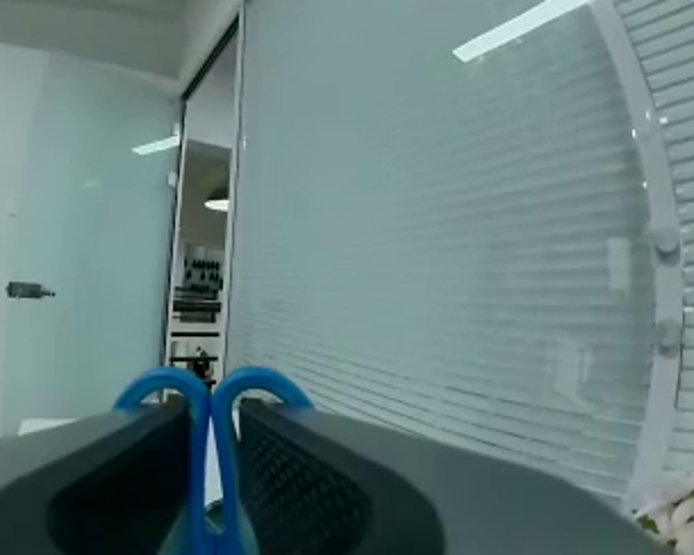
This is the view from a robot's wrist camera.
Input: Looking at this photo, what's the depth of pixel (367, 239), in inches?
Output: 29.7 inches
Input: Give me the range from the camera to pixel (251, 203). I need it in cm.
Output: 113.1 centimetres
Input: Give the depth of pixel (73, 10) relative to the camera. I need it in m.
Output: 1.506 metres
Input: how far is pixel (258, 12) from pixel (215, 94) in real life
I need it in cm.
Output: 94.0 centimetres
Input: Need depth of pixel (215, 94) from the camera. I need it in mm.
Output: 1948 millimetres
